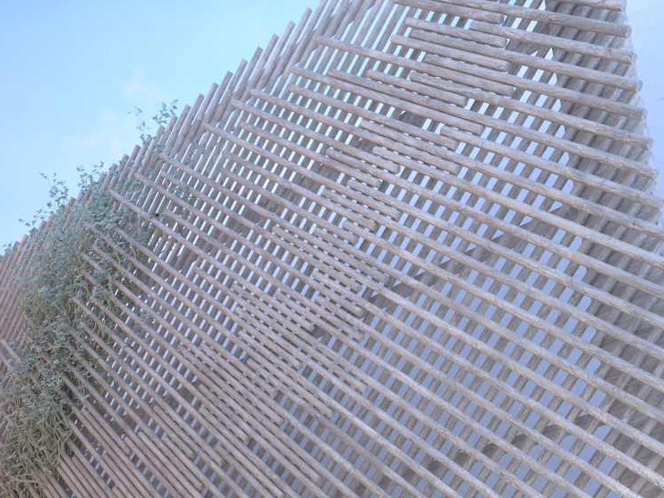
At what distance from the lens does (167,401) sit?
3.76 meters

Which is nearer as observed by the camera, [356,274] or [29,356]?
[356,274]

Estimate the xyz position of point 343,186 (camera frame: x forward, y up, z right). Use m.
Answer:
(3.45, 0.24, 0.05)

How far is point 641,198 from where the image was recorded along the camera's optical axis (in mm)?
2488

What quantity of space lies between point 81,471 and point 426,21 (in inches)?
105

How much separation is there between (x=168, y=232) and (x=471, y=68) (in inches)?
70.5

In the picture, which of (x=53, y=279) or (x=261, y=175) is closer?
(x=261, y=175)

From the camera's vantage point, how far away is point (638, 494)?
201 cm

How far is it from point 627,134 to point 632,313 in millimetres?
613

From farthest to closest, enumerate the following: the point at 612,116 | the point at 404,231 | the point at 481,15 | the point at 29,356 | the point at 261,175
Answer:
the point at 29,356, the point at 261,175, the point at 481,15, the point at 404,231, the point at 612,116

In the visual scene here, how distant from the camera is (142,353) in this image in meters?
4.07

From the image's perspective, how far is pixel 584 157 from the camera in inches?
107

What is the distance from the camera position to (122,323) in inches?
165

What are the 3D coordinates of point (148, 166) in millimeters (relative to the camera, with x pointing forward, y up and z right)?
(4747, 422, -1045)

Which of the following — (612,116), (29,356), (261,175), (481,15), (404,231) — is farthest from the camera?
(29,356)

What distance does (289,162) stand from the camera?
3769mm

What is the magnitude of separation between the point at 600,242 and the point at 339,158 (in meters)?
1.37

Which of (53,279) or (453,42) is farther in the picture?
(53,279)

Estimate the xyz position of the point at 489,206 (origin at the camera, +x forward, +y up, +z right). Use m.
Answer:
(2.96, 0.15, 0.58)

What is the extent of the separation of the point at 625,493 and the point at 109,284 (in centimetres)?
314

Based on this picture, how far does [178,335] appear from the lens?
12.5ft

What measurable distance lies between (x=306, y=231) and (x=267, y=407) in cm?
84

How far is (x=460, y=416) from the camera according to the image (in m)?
2.52
